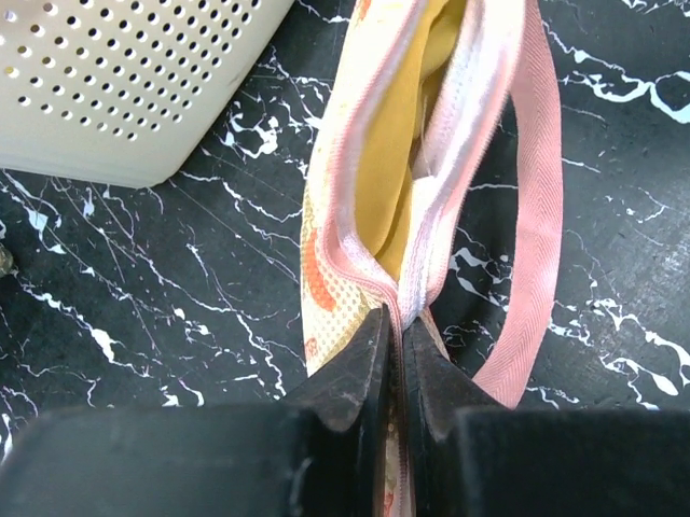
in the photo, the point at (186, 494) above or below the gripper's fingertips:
below
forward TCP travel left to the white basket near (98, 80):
12.6 centimeters
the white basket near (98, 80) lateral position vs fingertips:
14.4 centimeters left
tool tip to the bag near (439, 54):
8.2 centimeters
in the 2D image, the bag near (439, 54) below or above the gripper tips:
above
